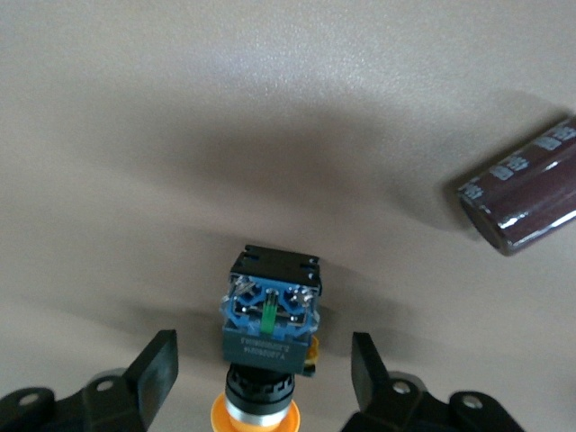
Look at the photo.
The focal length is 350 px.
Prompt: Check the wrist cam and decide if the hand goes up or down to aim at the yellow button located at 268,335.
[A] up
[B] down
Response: [A] up

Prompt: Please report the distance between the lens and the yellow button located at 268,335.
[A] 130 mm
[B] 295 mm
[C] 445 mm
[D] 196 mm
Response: [A] 130 mm

